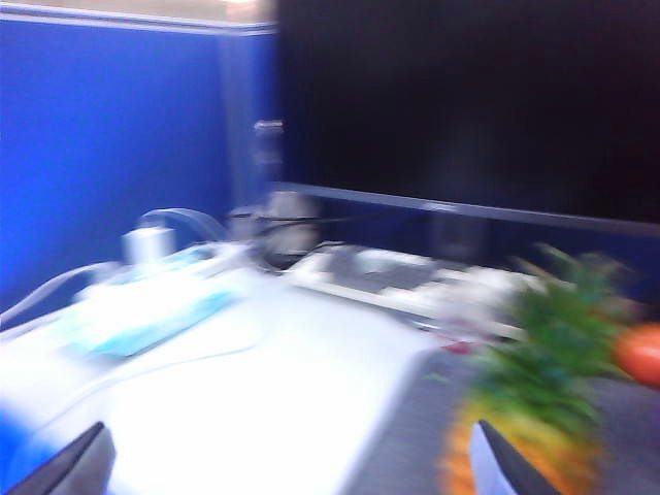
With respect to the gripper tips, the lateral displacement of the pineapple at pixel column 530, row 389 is 137 millimetres to the right.
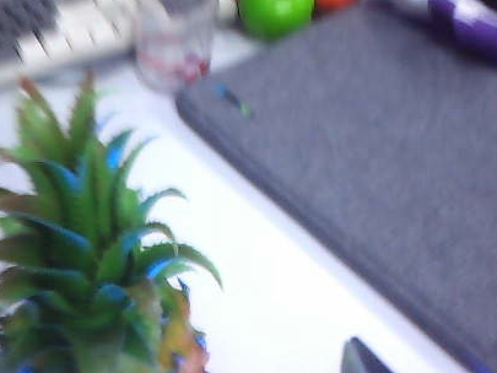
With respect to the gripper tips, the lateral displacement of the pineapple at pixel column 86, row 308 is 26 millimetres to the left.
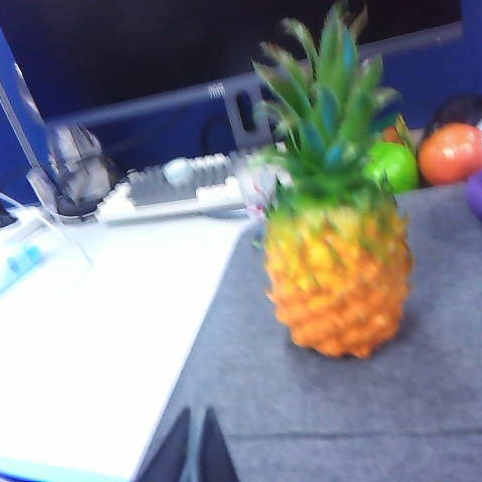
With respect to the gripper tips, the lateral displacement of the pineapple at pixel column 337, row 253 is 66 millimetres to the right.
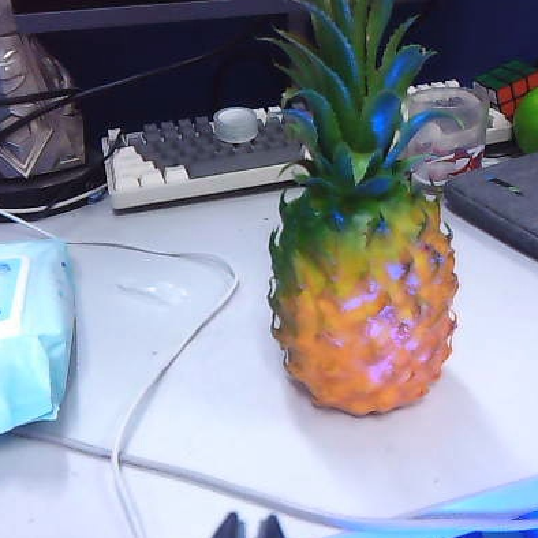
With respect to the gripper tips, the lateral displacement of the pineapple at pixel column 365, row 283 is 33 millimetres to the right.
